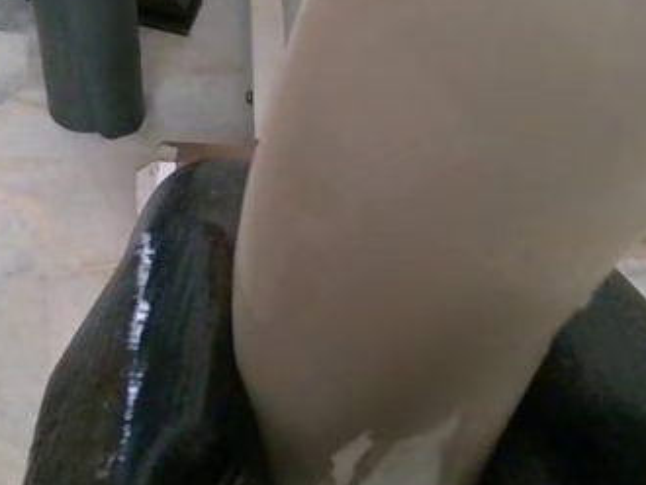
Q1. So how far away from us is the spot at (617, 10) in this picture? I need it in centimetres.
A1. Depth: 7.4 centimetres.

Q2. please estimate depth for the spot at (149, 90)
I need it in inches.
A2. I'd say 43.6 inches.

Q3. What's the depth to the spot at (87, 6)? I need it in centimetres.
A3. I'd say 87.3 centimetres.

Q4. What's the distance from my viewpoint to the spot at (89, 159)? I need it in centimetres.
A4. I'd estimate 101.0 centimetres.

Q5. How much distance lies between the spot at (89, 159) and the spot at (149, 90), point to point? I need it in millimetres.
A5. ~157 millimetres

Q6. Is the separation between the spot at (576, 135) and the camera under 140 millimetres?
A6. yes

